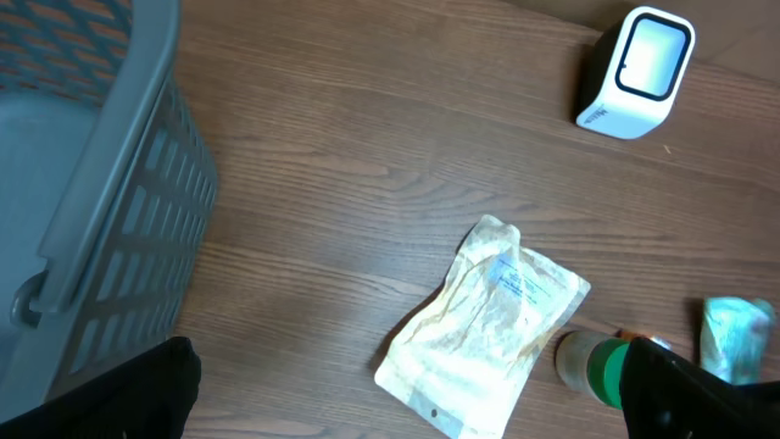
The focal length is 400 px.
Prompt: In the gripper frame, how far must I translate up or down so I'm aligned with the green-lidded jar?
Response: down: 23.6 cm

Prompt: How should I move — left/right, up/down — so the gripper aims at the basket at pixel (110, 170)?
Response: left: 11.2 cm; up: 2.1 cm

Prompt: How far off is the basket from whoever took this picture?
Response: 15.7 cm

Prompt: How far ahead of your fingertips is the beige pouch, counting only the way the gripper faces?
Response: 24.0 cm

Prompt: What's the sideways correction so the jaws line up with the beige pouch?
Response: right: 7.7 cm

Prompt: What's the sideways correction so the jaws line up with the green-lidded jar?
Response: right: 19.3 cm

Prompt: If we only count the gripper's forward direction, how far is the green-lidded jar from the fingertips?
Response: 22.4 cm

